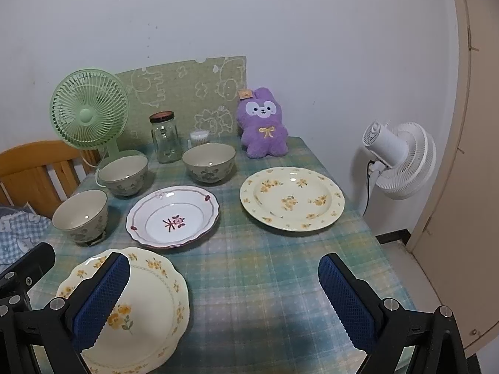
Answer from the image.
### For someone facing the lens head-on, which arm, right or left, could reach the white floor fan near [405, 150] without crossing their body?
left

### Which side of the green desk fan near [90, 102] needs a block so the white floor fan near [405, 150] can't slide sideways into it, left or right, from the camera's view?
right

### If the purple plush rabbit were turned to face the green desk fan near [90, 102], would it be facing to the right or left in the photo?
left

